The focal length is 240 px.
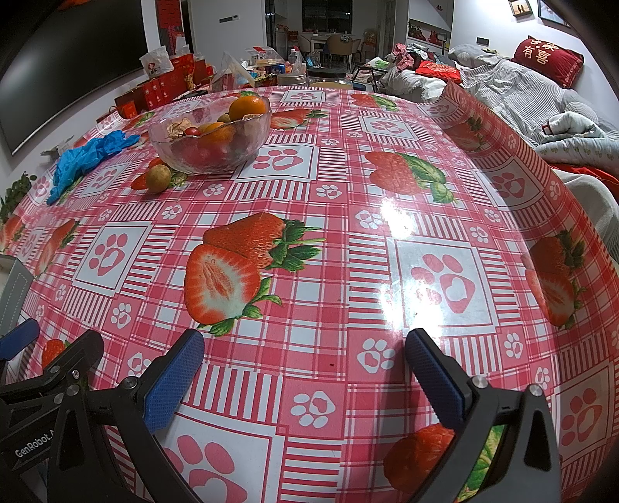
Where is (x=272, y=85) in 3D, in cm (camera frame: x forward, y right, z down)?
(60.0, -10.0, -57.3)

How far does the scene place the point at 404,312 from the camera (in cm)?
12.0

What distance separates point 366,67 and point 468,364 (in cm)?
233.0

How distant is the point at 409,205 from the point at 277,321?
5.28 inches

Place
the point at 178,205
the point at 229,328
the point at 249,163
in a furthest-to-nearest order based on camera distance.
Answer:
the point at 249,163
the point at 178,205
the point at 229,328

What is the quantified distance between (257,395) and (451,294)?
123 millimetres

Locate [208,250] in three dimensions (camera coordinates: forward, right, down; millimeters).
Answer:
(147, -62, -9)

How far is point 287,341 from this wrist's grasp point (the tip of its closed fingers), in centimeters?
1.9

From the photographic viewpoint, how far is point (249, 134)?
0.580 feet

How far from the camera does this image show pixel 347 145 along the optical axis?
0.749 feet

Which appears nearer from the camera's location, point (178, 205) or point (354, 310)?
point (354, 310)

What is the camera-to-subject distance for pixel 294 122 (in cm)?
27.0

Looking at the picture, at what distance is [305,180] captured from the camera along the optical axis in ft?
0.62

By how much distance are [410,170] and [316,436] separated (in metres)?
0.23

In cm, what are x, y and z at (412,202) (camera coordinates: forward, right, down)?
(17.4, 8.9, -5.1)

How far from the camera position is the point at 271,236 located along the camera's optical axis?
6.01 inches

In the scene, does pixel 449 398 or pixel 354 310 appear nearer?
pixel 449 398

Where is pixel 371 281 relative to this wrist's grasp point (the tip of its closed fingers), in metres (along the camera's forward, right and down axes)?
(0.003, 0.038, -0.027)

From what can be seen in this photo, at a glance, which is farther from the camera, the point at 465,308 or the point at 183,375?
the point at 465,308

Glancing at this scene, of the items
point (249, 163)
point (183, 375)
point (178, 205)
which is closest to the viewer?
point (183, 375)

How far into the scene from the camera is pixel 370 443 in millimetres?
82

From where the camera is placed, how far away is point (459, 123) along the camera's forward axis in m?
0.27

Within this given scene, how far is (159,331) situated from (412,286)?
0.489 ft

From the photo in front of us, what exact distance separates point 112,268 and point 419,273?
21.8cm

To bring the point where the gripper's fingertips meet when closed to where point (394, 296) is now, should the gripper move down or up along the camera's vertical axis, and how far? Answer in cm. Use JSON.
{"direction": "up", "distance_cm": 1.9}

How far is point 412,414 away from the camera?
0.09m

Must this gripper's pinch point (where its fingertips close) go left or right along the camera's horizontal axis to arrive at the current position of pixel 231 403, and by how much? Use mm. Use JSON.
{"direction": "left", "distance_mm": 35}
